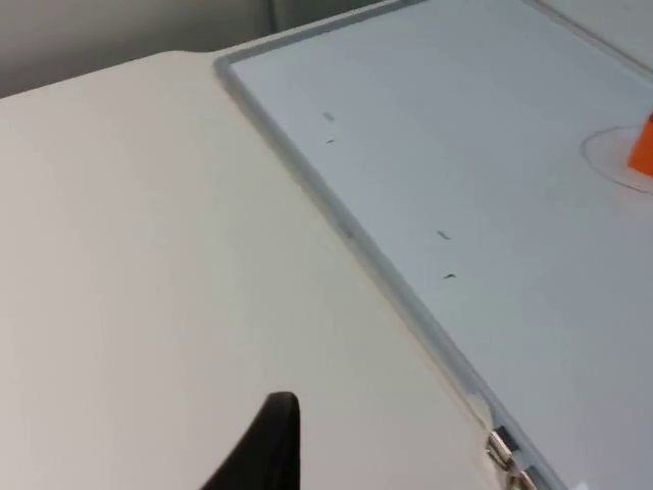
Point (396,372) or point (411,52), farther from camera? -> point (411,52)
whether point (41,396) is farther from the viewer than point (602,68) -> No.
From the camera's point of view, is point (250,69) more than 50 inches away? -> No.
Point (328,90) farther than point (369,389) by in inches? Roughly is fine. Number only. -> 9
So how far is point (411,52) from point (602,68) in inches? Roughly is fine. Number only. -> 8
